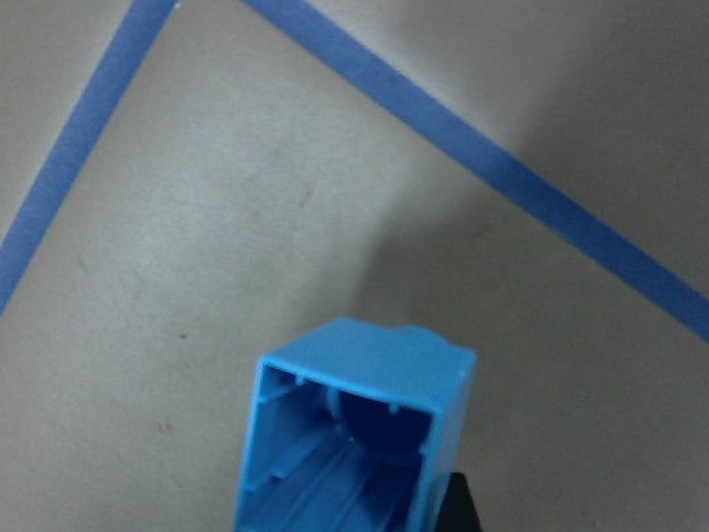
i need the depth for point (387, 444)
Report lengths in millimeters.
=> 179
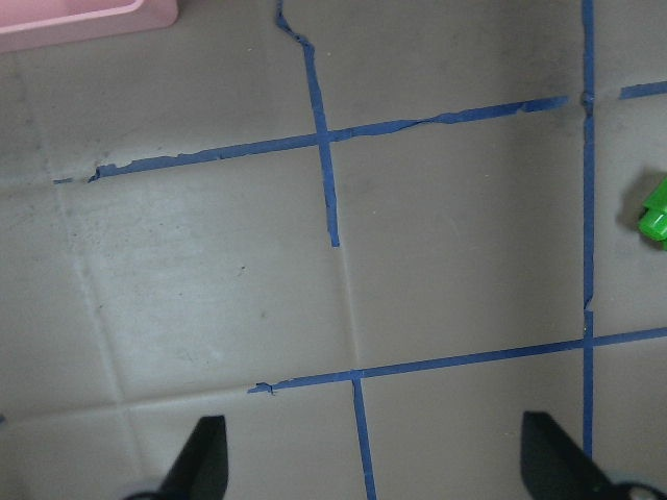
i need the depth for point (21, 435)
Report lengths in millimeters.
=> 518
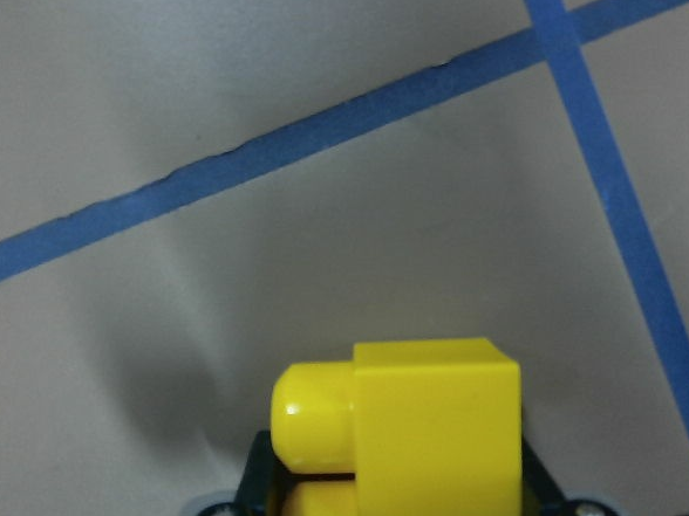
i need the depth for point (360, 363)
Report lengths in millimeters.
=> 128
